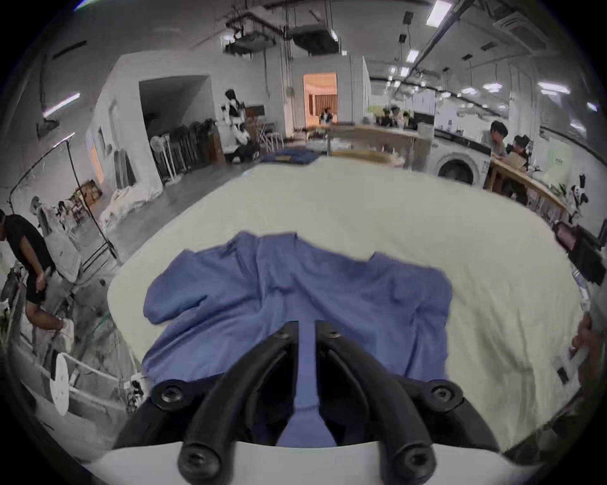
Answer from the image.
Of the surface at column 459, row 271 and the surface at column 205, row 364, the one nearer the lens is the surface at column 205, row 364.
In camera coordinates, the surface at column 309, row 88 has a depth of 451.7 cm.
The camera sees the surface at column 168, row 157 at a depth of 265.7 cm.
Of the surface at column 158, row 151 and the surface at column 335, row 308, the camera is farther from the surface at column 158, row 151.
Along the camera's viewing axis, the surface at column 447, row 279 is 25.9 cm out.
